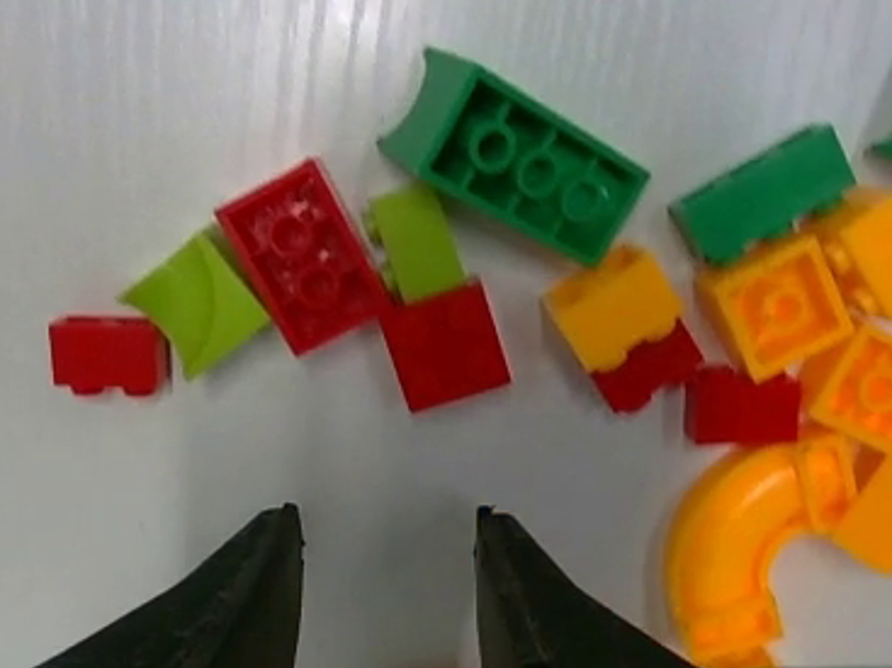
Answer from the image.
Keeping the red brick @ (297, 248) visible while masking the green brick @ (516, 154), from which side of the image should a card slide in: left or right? right
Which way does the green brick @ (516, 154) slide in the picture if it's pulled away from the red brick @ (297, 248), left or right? right
